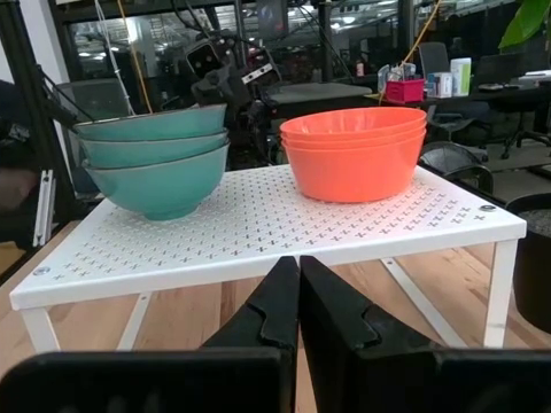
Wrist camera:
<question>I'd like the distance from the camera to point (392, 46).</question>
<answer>3705 millimeters</answer>
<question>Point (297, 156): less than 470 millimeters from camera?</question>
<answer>Yes</answer>
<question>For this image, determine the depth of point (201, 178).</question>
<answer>291 millimeters</answer>
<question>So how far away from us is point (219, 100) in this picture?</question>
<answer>552 millimeters</answer>
